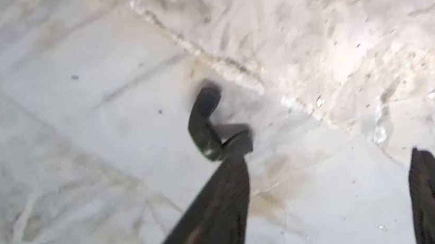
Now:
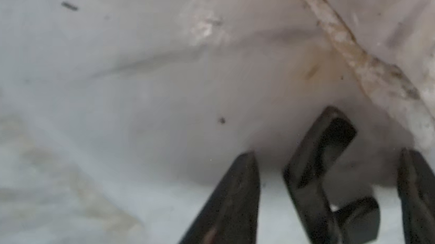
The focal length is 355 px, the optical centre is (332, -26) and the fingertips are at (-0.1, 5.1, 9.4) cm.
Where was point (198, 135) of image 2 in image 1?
[151, 123]
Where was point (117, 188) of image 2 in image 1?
[123, 165]
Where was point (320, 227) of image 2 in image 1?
[205, 143]
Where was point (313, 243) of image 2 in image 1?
[203, 153]
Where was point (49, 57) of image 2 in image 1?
[72, 105]
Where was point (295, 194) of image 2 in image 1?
[199, 136]
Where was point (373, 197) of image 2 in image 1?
[247, 128]
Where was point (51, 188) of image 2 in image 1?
[92, 175]
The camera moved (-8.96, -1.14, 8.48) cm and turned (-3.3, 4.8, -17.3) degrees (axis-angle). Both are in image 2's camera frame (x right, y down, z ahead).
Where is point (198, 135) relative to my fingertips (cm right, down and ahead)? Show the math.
Same point in image 1: (151, 123)
Lens distortion: small
With the camera's turn undone = (151, 123) rotated by (3.3, -4.8, 17.3) degrees = (81, 40)
Shift in x = 81 − 198 = -117 px
Pixels from centre = 81 − 332 = -251 px
Depth = (focal length × move right − pixels from centre × move ahead) / shift = (355 × (-8.96) − (-251) × 8.48) / (-117) = (-3180.8 − (-2128.48)) / (-117) = -1052.32 / (-117) = 9.0 cm
Right of the camera ≈ -3.4 cm
Down from the camera ≈ 3.8 cm
From the fingertips = (right, down, depth) − fingertips = (-3.4, 3.8, 9.0) − (-0.1, 5.1, 9.4) = (-3.3, -1.3, -0.4) cm
Is that point where the fingertips would close? maybe
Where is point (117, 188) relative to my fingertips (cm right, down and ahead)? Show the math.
Same point in image 1: (123, 165)
Lens distortion: small
With the camera's turn undone = (123, 165) rotated by (3.3, -4.8, 17.3) degrees = (40, 73)
Shift in y = 73 − 188 = -115 px
Pixels from centre = 73 − (-26) = 99 px
Depth = (focal length × move down − pixels from centre × move ahead) / shift = (355 × (-1.14) − 99 × 8.48) / (-115) = (-404.7 − 839.52) / (-115) = -1244.22 / (-115) = 10.8 cm
Right of the camera ≈ -6.5 cm
Down from the camera ≈ 6.1 cm
From the fingertips = (right, down, depth) − fingertips = (-6.5, 6.1, 10.8) − (-0.1, 5.1, 9.4) = (-6.4, 1.0, 1.4) cm
Is that point where the fingertips would close? no
